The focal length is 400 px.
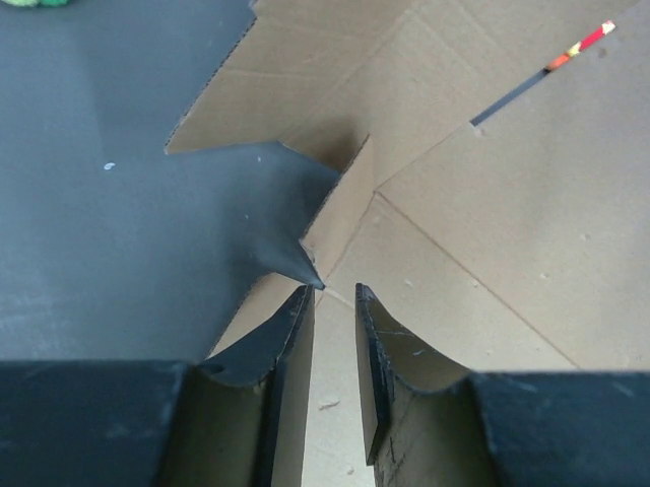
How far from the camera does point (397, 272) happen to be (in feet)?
0.709

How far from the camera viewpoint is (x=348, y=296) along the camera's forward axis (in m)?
0.209

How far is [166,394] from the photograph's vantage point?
3.3 cm

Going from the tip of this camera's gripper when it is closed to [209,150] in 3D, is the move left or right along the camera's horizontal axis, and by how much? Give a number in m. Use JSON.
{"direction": "left", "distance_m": 0.055}

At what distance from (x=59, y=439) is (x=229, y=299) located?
15.4cm

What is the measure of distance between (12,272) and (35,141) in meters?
0.050

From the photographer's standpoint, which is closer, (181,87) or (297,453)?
(297,453)

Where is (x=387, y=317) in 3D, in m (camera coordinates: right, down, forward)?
(0.016, 0.020, 0.108)

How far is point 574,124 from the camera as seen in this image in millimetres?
189

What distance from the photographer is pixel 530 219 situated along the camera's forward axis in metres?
0.209

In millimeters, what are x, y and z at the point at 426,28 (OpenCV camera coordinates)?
(34, -78, 142)

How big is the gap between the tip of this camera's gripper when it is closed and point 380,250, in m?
0.070

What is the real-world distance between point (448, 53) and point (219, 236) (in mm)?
121

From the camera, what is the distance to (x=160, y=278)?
6.66 inches

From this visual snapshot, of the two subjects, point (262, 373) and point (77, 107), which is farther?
point (77, 107)

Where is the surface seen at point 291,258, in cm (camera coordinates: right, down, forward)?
(-1.9, 0.7, 19.6)

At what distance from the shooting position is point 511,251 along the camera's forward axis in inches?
8.53

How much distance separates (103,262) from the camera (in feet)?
0.523

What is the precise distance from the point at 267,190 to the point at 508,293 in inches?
5.84

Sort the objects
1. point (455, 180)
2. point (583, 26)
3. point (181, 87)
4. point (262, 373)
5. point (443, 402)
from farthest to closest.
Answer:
point (455, 180) > point (181, 87) > point (583, 26) > point (262, 373) > point (443, 402)

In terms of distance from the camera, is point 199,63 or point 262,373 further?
point 199,63

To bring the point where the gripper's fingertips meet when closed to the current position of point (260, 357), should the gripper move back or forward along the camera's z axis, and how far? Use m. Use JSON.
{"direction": "back", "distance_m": 0.067}

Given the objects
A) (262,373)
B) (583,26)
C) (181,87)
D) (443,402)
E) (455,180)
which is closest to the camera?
(443,402)

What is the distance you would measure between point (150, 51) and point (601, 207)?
0.230 metres

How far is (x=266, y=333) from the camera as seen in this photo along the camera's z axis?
0.322 ft

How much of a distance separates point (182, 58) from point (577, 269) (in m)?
0.230

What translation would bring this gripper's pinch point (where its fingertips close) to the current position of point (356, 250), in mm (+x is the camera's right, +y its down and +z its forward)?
(13, -16, 59)
